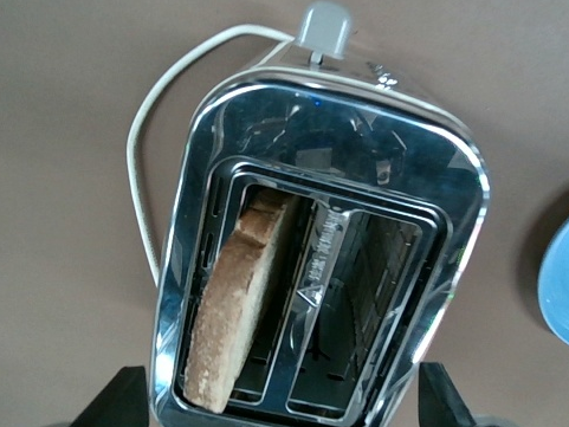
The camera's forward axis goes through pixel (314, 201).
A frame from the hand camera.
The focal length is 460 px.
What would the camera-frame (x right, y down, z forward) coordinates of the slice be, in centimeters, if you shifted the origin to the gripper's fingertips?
(-2.6, -1.6, 3.2)
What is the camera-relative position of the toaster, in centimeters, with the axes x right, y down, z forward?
(0.1, -3.4, 20.5)
